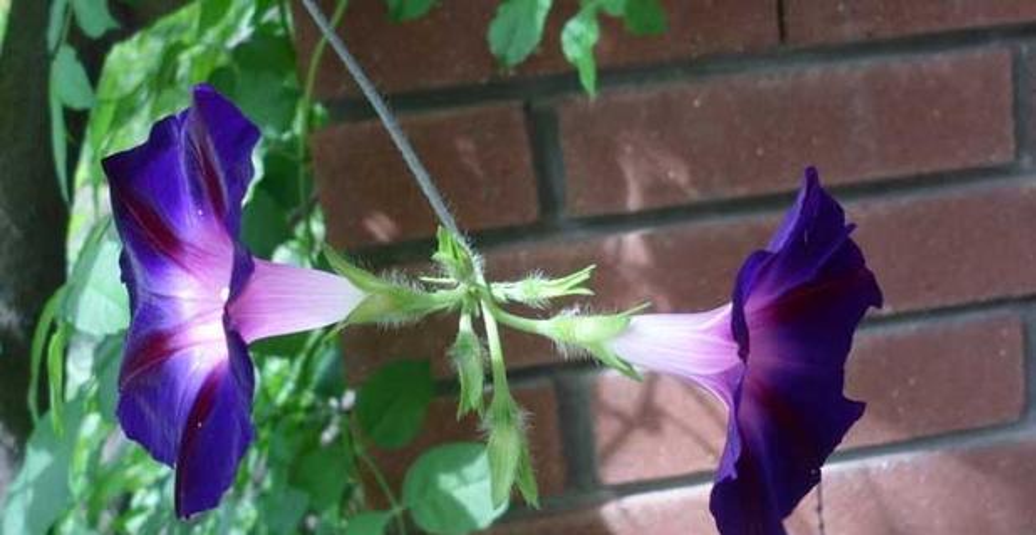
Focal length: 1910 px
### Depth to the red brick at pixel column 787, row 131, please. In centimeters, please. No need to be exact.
I'd say 80 centimetres.

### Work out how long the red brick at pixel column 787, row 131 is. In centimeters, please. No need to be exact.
That's around 19 centimetres.

